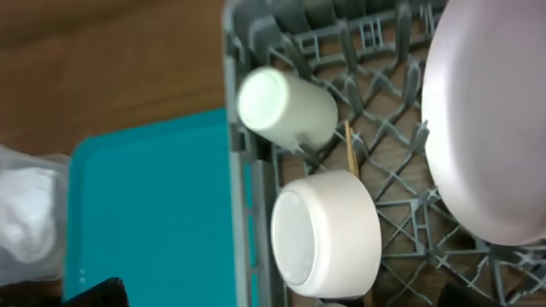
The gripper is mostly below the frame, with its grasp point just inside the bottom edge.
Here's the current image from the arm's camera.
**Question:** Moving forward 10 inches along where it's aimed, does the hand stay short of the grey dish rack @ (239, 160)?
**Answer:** No

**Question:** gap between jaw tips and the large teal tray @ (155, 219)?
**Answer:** The gap is 15.0 inches.

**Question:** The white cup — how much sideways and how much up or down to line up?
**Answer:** 0.1 inches right and 0.5 inches up, roughly.

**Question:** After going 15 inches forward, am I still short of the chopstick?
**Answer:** No

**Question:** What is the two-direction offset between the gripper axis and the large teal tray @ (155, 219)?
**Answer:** The gripper should go 6.8 inches left and 6.3 inches down.

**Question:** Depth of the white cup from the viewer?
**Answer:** Around 11.0 inches.

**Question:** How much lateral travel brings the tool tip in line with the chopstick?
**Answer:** Around 2.8 inches right.

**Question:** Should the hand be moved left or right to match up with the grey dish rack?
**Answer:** For the grey dish rack, it's left.

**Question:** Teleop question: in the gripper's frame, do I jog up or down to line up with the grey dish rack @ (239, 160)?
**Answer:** In the gripper's frame, the vertical direction toward the grey dish rack @ (239, 160) is down.

